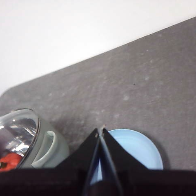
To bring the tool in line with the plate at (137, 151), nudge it right.
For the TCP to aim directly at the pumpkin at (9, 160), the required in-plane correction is 19.0cm to the left and 19.1cm down.
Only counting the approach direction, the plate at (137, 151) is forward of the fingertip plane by 19.8cm.
